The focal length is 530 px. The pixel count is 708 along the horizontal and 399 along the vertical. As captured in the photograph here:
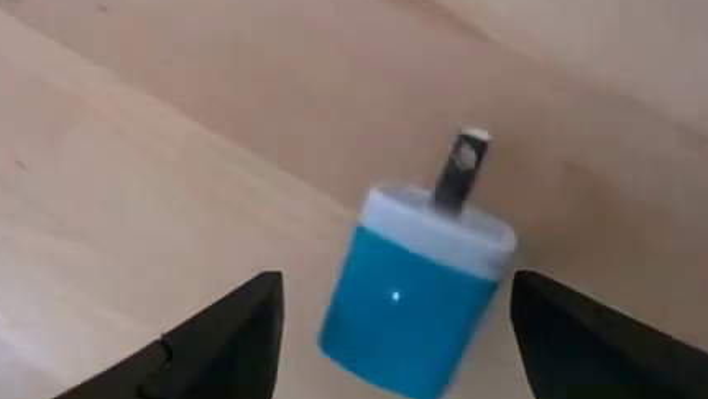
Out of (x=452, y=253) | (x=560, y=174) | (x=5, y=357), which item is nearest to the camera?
(x=452, y=253)

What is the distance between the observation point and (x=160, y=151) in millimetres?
141

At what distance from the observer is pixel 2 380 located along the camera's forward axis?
6.59 inches

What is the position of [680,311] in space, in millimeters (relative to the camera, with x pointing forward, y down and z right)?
(108, 23, 67)

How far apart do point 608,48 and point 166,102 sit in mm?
105

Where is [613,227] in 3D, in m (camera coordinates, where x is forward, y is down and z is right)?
(0.110, 0.006, 0.054)

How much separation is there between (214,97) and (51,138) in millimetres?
54

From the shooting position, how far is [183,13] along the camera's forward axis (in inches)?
5.29

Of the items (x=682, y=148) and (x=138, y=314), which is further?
(x=138, y=314)

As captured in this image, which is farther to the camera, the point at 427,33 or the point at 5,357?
the point at 5,357

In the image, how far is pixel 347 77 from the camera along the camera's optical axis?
0.405 feet

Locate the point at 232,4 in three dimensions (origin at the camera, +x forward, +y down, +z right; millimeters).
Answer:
(130, -48, -30)

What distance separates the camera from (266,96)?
130mm

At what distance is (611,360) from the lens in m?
0.072

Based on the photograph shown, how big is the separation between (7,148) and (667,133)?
172 mm

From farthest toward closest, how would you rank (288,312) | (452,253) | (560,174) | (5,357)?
1. (5,357)
2. (288,312)
3. (560,174)
4. (452,253)

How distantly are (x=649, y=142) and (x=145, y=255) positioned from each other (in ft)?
0.412

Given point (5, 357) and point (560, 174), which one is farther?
point (5, 357)

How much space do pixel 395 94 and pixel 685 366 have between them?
0.078m

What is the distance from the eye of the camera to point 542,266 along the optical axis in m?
0.115

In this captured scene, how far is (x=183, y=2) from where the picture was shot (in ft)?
0.440

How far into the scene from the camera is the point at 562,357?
8.5 centimetres
